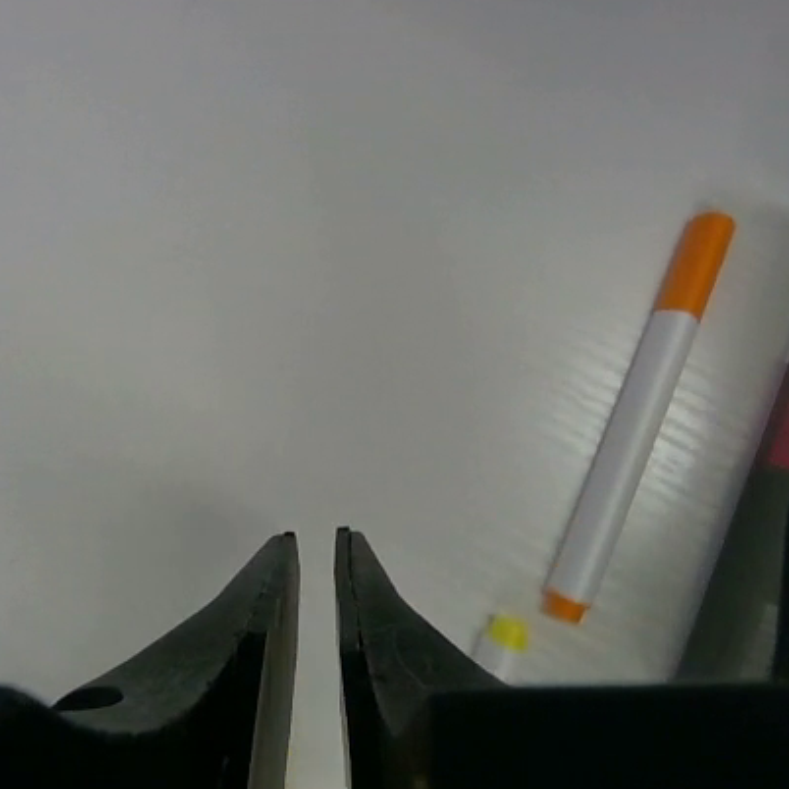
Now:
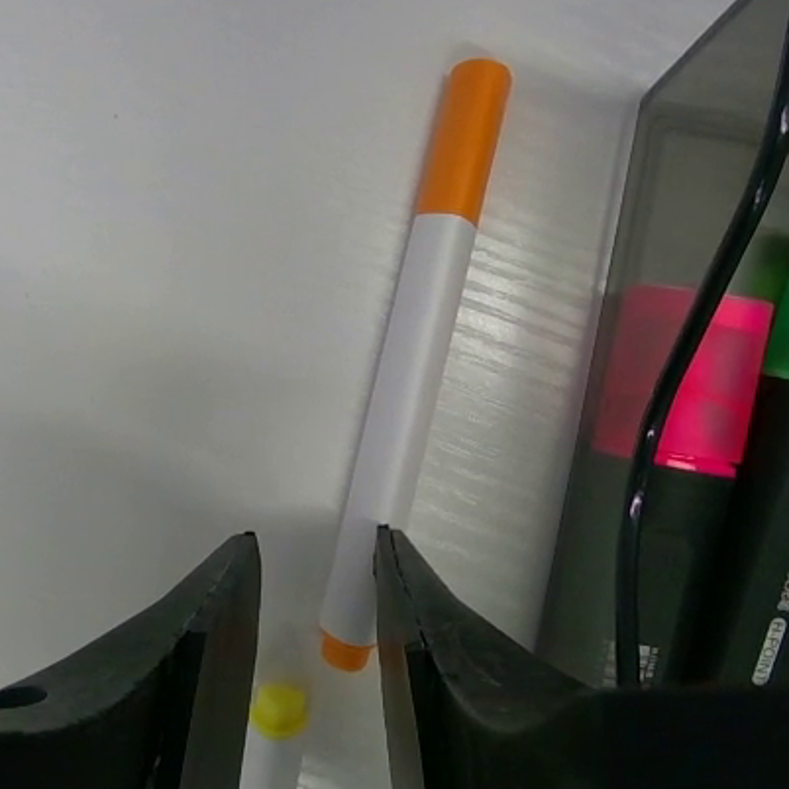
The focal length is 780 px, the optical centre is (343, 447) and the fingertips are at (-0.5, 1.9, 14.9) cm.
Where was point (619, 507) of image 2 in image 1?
[787, 500]
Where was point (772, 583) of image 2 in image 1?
out of view
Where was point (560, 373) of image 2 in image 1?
[748, 416]
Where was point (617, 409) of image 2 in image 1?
[788, 439]
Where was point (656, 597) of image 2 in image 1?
out of view
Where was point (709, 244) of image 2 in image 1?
out of view
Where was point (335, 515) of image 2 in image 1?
[571, 511]
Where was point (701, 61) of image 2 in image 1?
out of view
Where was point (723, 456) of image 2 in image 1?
out of view
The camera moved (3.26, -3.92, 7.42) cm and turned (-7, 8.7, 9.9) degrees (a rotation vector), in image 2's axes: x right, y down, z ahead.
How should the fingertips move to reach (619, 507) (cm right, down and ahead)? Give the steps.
In image 1: (787, 500)
Lens distortion: small
With the camera's turn undone = (787, 500) rotated by (7, -8.7, -9.9) degrees = (638, 342)
Shift in y = 342 - 507 = -165 px
Pixels from centre = 342 - 447 = -105 px
Depth = (focal length * move down - pixels from centre * move ahead) / shift = (780 * (-3.92) - (-105) * 7.42) / (-165) = (-3057.6 - (-779.1)) / (-165) = -2278.5 / (-165) = 13.8 cm
Right of the camera = (x - centre x) * depth / focal length = (619 - 343) * 13.8 / 780 = 4.9 cm
Down from the camera = (y - centre y) * depth / focal length = (507 - 447) * 13.8 / 780 = 1.1 cm
Offset = (right, down, depth) - fingertips = (4.9, 1.1, 13.8) - (-0.5, 1.9, 14.9) = (5.4, -0.8, -1.1) cm
Is that point where the fingertips would close? no
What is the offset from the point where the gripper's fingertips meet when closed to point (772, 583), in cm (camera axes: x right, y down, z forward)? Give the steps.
In image 1: out of view, so can't triangulate
Depth ~ 14.8 cm
Right of the camera = (x - centre x) * depth / focal length = (772 - 343) * 14.8 / 780 = 8.1 cm
Down from the camera = (y - centre y) * depth / focal length = (583 - 447) * 14.8 / 780 = 2.6 cm
Offset = (right, down, depth) - fingertips = (8.1, 2.6, 14.8) - (-0.5, 1.9, 14.9) = (8.6, 0.7, -0.1) cm
Is that point where the fingertips would close? no
